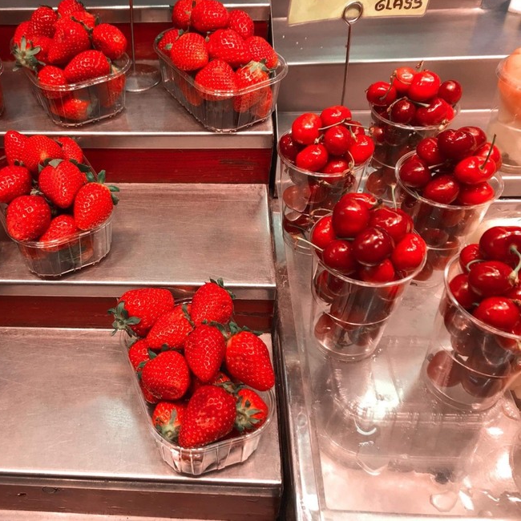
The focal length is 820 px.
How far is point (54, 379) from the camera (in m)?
0.771
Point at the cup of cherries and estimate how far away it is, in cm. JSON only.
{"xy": [360, 272], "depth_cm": 63.0}
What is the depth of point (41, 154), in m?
0.741
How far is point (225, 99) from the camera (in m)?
0.793
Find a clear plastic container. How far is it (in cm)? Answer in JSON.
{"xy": [207, 452], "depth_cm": 64.3}
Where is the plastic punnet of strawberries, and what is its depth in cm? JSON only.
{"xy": [195, 365], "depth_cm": 63.3}
